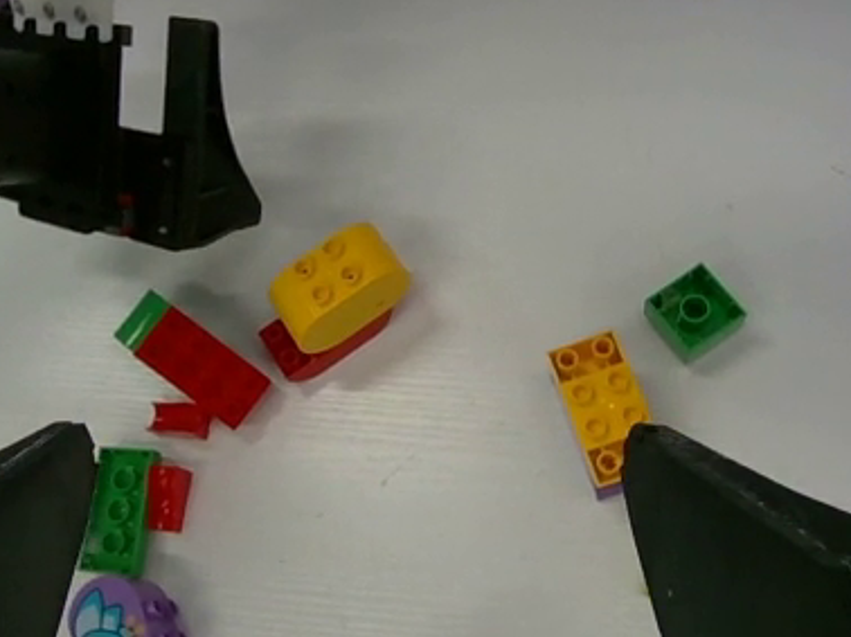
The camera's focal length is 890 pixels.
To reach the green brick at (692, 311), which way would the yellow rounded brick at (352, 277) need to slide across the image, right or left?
right
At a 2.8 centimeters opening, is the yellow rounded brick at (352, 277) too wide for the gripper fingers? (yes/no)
yes
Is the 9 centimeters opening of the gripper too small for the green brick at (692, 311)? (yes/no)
no
